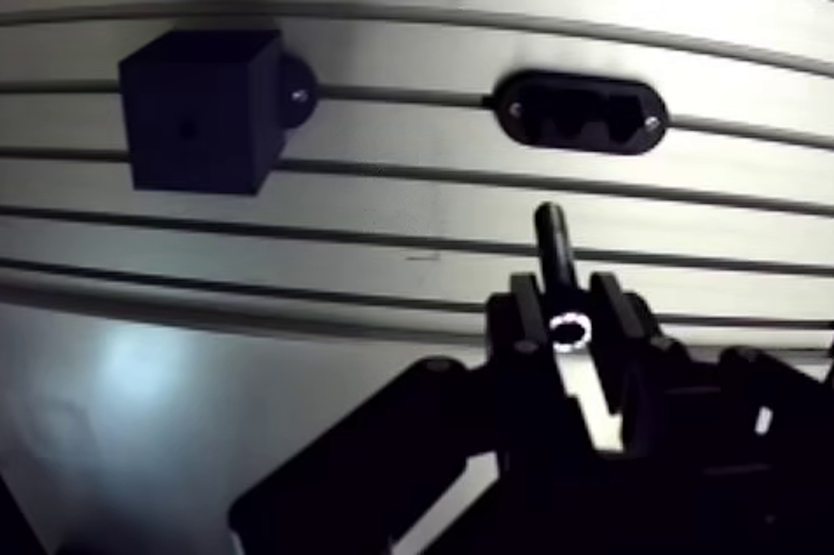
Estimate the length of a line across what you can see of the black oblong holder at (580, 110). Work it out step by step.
Actual span ≈ 4.5 cm
Edges: (573, 151), (581, 74)
Span in the image = √((581 − 573)² + (151 − 74)²) = 77 px
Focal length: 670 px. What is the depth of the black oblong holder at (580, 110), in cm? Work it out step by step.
Distance = focal length × actual span / span in the image = 670 × 4.5 / 77 = 39.2 cm
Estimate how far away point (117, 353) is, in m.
0.49
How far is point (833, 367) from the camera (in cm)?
47.8
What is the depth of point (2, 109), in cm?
39.5
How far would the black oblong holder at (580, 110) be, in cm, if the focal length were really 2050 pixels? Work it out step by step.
Distance = focal length × actual span / span in the image = 2050 × 4.5 / 77 = 119.8 cm
